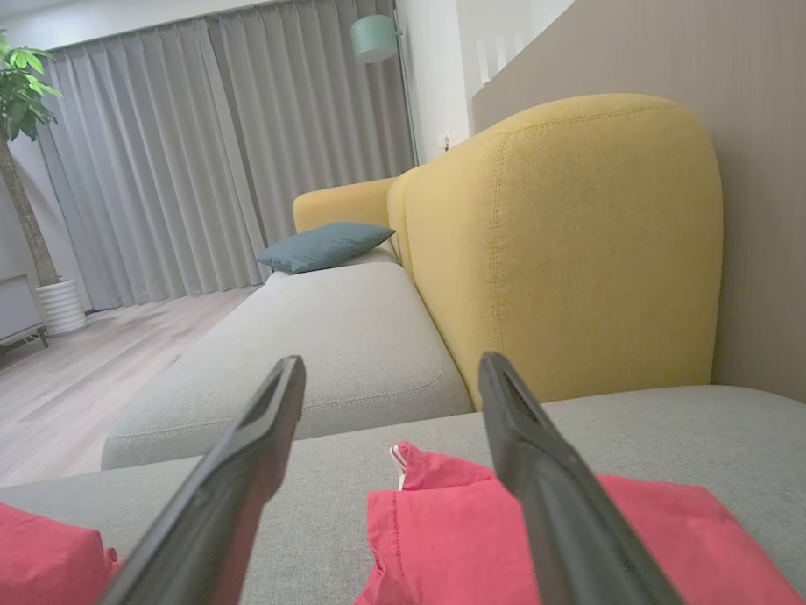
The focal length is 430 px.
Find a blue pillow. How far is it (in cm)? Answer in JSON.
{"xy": [317, 249], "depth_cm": 170.2}
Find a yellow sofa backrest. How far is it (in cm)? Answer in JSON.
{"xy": [558, 218], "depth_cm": 48.7}
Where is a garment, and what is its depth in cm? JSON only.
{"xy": [445, 525], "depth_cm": 23.4}
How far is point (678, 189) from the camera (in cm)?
48.0
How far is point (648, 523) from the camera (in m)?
0.228
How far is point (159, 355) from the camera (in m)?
2.192
